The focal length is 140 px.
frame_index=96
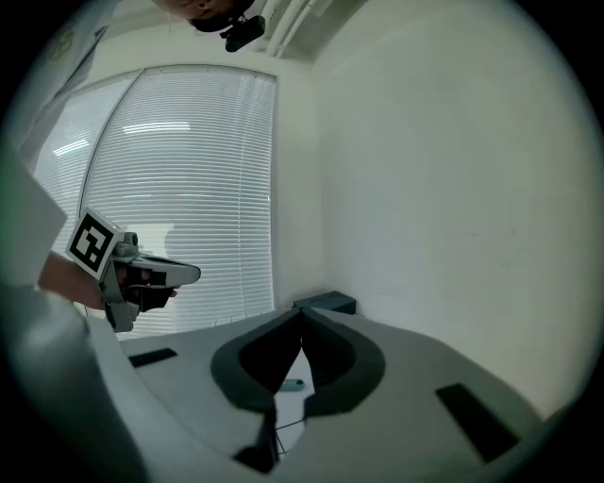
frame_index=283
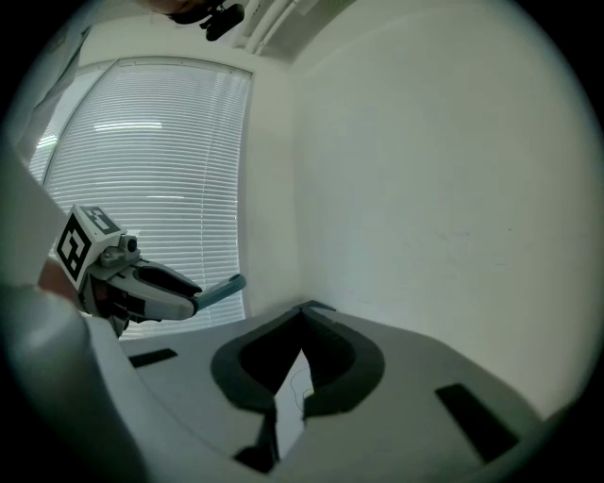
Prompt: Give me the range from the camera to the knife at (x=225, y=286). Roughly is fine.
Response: 15cm.

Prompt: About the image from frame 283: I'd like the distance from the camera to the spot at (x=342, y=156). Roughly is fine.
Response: 46cm.

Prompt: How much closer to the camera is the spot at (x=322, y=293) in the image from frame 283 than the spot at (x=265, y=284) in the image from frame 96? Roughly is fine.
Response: 9cm.

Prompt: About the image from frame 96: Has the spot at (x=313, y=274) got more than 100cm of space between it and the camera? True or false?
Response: False.

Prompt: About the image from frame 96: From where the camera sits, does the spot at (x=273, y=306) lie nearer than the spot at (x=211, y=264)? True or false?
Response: False.

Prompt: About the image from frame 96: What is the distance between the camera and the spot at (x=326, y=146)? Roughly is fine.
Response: 72cm.

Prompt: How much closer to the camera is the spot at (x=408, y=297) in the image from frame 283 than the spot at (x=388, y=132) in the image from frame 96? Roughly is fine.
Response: 8cm.

